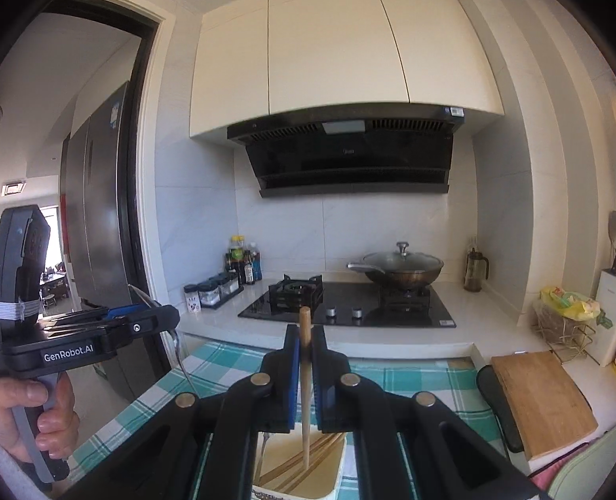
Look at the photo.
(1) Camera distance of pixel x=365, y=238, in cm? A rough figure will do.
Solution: Roughly 114 centimeters.
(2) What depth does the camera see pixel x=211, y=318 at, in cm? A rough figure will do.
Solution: Its depth is about 81 centimeters.
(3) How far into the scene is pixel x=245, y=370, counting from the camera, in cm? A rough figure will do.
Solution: That's 60 centimeters.
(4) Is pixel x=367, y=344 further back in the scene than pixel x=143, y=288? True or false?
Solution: false
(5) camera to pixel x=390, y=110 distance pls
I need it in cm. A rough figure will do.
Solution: 69 centimeters from the camera.
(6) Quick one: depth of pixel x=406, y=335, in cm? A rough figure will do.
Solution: That's 63 centimeters.
